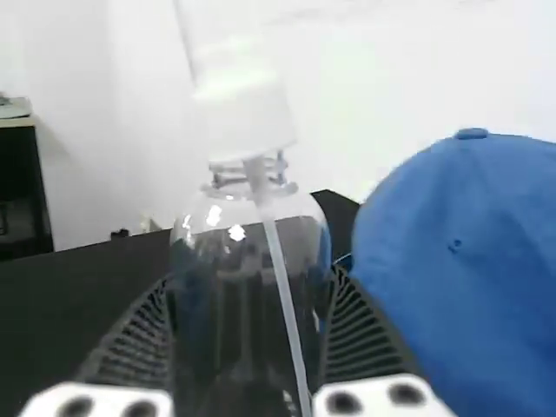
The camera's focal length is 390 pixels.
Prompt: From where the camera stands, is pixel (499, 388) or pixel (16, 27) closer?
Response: Pixel (499, 388).

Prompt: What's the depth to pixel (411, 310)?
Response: 16.8 cm.

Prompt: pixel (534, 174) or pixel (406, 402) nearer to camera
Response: Pixel (406, 402).

